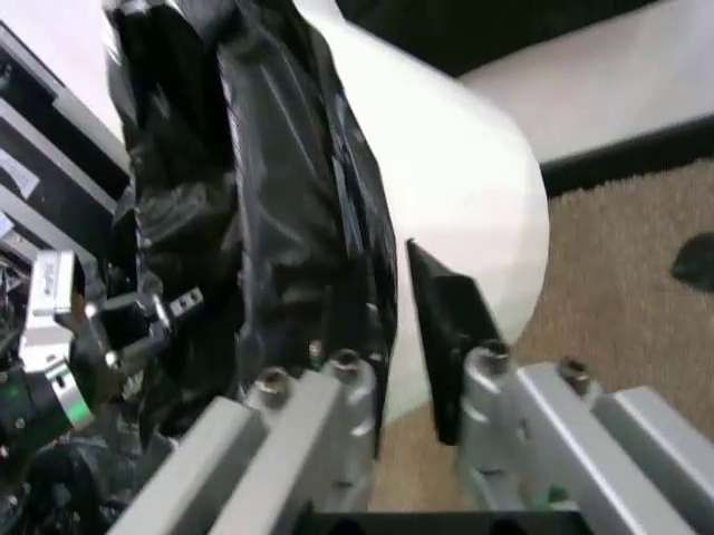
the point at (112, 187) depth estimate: 1.178 metres
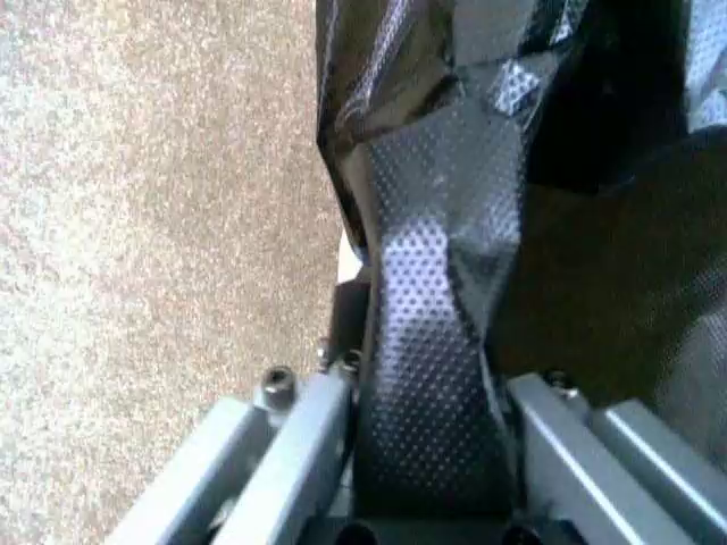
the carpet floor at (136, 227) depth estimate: 0.285 metres
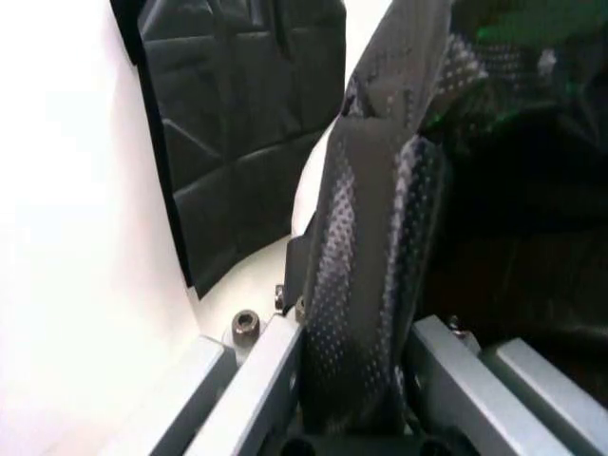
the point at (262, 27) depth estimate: 0.396 metres
